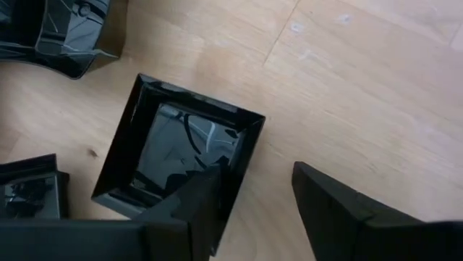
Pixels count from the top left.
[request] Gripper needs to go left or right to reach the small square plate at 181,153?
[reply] That's left.
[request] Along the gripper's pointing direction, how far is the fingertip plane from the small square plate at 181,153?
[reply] Around 0.007 m to go.
